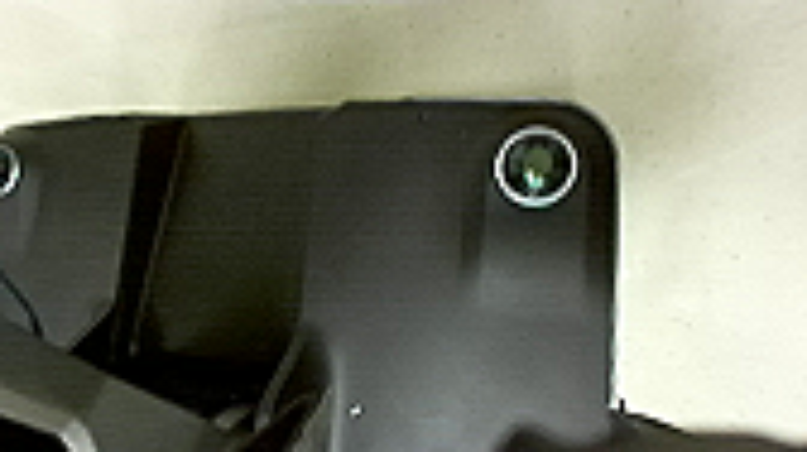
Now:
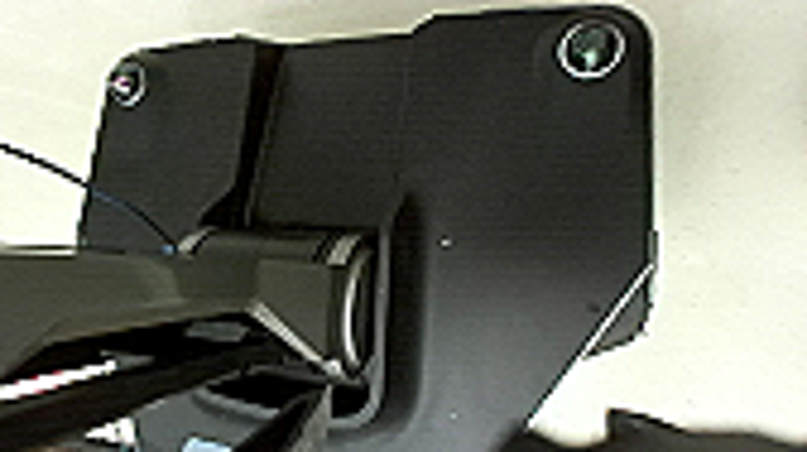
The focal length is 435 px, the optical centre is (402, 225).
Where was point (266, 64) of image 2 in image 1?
[157, 146]
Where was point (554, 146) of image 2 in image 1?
[491, 289]
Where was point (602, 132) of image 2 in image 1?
[552, 274]
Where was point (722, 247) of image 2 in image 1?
[714, 342]
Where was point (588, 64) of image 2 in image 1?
[532, 187]
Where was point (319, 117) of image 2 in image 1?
[221, 214]
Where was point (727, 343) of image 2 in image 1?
out of view
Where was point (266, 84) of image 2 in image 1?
[159, 171]
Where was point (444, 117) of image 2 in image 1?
[354, 242]
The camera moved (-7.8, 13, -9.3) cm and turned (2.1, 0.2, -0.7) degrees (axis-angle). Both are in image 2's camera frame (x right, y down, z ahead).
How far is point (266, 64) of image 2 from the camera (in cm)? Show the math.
Same point in image 1: (157, 146)
Lens distortion: small
Without the rotation = (157, 146) rotated by (-2.1, -0.2, 0.7) degrees = (157, 159)
Parallax in x = 157 - 266 = -109 px
Pixels from centre = 157 - 402 = -245 px
Depth = (focal length × move right - pixels from centre × move ahead) / parallax = (435 × (-7.8) - (-245) × (-9.3)) / (-109) = (-3393 - 2278.5) / (-109) = -5671.5 / (-109) = 52.0 cm
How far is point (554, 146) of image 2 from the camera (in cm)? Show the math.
Same point in image 1: (491, 289)
Lens distortion: small
Without the rotation = (491, 289) rotated by (-2.1, -0.2, 0.7) degrees = (489, 306)
Parallax in y = 306 - 146 = 160 px
Pixels from centre = 306 - 225 = 81 px
Depth = (focal length × move down - pixels from centre × move ahead) / parallax = (435 × 13 - 81 × (-9.3)) / 160 = (5655 - (-753.3)) / 160 = 6408.3 / 160 = 40.1 cm
